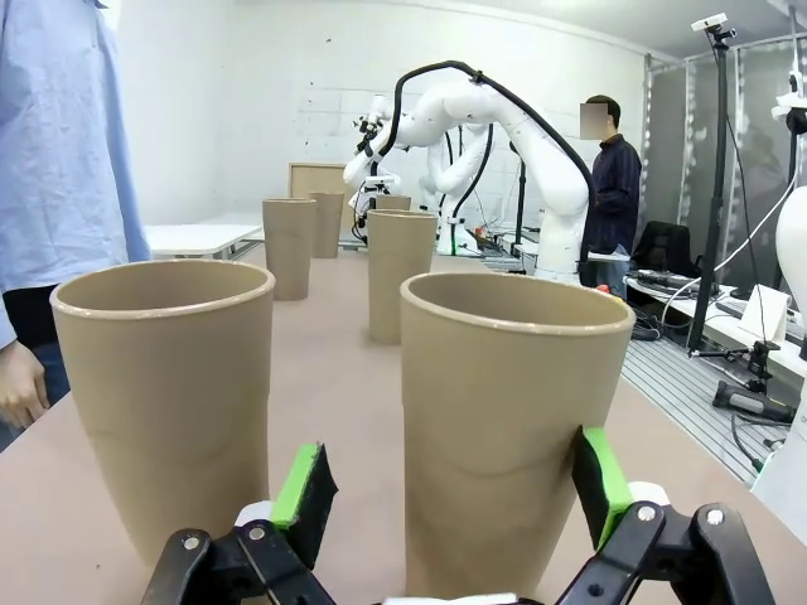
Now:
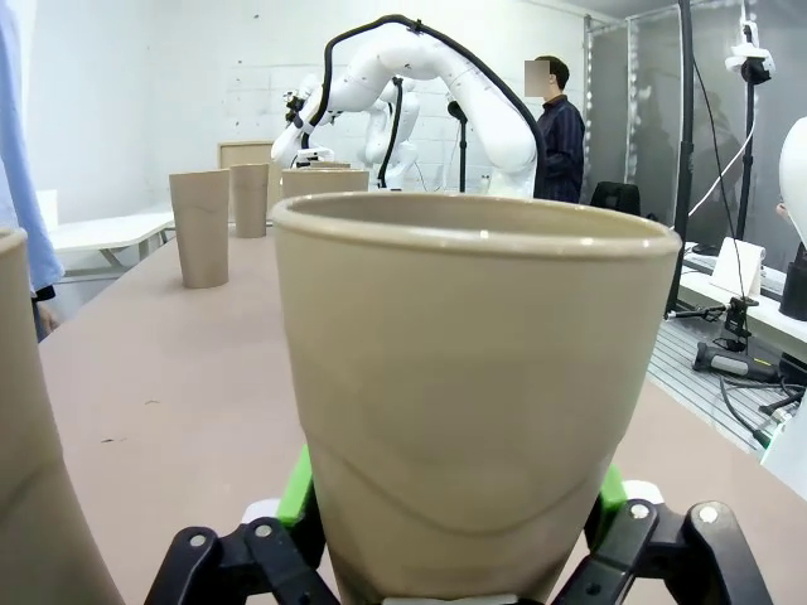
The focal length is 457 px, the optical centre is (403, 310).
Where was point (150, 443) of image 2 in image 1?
hidden
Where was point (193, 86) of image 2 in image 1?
[265, 103]
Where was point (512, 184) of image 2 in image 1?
[565, 224]
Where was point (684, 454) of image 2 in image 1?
[666, 458]
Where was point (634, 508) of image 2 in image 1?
on the gripper
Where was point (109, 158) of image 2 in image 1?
[181, 166]
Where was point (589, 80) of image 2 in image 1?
[648, 119]
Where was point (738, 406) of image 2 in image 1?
[746, 438]
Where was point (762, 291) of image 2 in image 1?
[786, 336]
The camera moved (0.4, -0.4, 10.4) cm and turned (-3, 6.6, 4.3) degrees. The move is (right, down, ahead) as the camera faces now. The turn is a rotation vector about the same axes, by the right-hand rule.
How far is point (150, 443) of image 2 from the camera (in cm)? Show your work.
In image 1: hidden, so can't triangulate
Estimated depth: about 25.9 cm
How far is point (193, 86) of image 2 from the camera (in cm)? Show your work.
In image 1: (265, 103)
Lens distortion: too large to triangulate
Estimated depth: about 299.0 cm
